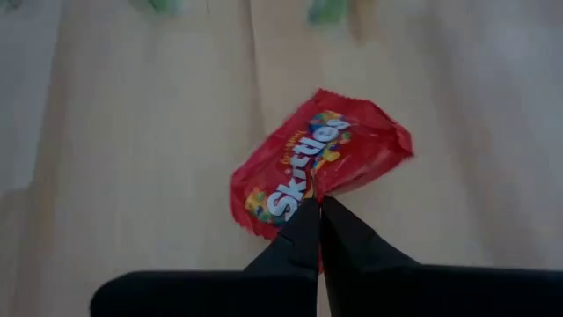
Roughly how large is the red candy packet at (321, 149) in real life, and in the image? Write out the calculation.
True span: about 7.8 cm
Edge pixels: (231, 207), (383, 111)
Span in pixels = sqrt((383 - 231)^2 + (207 - 111)^2) = 180 px
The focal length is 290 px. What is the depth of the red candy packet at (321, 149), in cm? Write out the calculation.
Depth = focal length * true span / span in pixels = 290 * 7.8 / 180 = 12.6 cm
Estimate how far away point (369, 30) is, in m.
0.204
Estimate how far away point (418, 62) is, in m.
0.196
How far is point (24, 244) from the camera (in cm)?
15.1
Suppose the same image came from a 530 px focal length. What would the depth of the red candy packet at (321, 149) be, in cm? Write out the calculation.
Depth = focal length * true span / span in pixels = 530 * 7.8 / 180 = 23.0 cm
